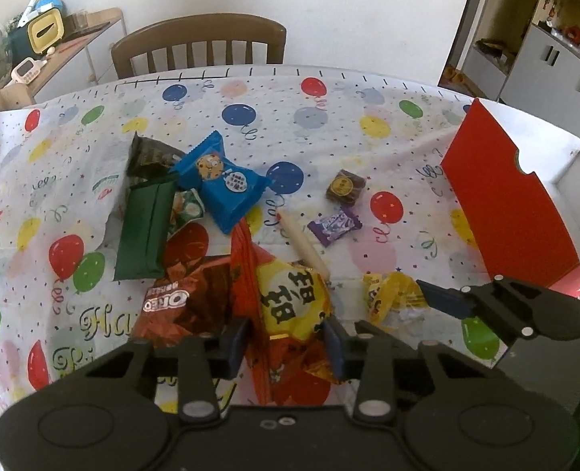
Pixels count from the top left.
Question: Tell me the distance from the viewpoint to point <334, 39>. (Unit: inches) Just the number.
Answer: 37.1

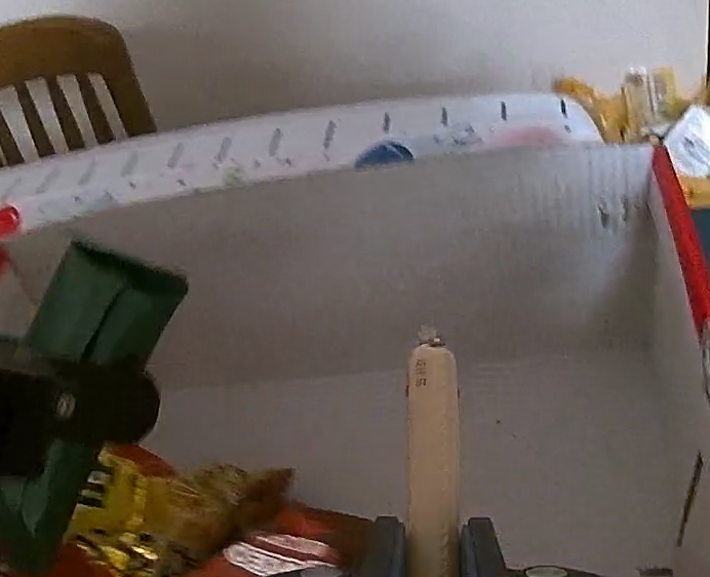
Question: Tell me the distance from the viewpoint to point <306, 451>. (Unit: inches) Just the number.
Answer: 12.7

